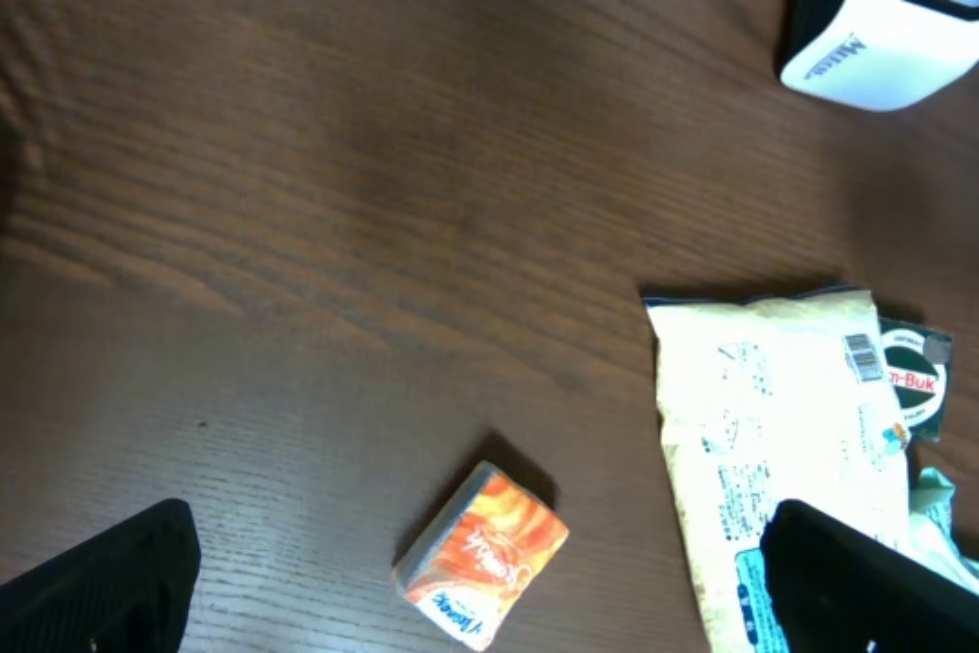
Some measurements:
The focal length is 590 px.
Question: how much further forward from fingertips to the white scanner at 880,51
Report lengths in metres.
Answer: ~0.262 metres

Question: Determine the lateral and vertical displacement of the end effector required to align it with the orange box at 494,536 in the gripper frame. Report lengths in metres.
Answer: right: 0.009 metres, down: 0.137 metres

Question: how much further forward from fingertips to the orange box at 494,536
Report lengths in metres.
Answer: ~0.134 metres

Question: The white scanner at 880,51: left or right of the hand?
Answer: right

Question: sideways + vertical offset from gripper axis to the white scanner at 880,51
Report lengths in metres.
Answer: right: 0.208 metres, up: 0.068 metres

